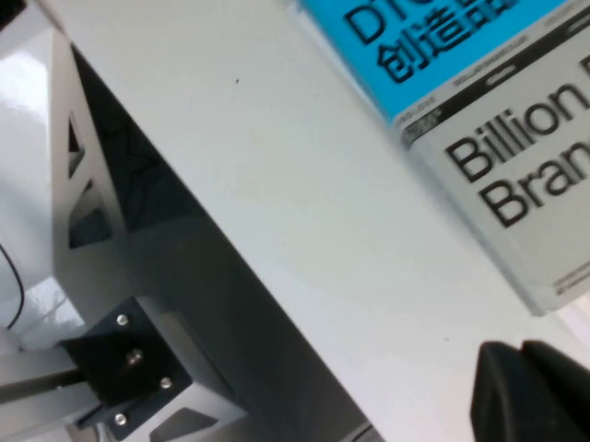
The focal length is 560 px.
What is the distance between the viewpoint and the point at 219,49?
36.2 cm

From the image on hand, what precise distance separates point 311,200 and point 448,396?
142 mm

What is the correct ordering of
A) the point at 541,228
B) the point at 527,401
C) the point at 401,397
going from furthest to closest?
the point at 401,397 → the point at 541,228 → the point at 527,401

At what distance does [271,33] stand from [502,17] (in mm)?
138

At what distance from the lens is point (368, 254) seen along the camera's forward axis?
34.0 centimetres

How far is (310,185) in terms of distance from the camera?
0.35 metres

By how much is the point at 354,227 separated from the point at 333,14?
0.12 metres

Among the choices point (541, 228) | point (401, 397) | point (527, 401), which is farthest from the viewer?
point (401, 397)

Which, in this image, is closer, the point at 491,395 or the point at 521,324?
the point at 491,395

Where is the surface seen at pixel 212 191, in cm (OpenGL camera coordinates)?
(-5.2, 2.7, -36.0)

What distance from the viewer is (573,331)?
32.6 cm

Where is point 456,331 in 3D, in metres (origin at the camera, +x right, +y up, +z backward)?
(0.095, -0.057, -0.327)

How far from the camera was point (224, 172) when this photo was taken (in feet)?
1.18

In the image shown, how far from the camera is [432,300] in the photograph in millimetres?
331

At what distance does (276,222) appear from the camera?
0.35 meters

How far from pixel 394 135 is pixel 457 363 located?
137 mm

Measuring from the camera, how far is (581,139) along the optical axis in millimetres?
281

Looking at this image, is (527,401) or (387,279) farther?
(387,279)

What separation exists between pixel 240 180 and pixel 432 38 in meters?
0.14

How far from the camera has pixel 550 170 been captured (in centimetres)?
28.1

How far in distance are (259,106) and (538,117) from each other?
164 mm

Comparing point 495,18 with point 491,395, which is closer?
point 491,395

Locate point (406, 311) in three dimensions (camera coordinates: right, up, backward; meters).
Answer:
(0.067, -0.047, -0.334)
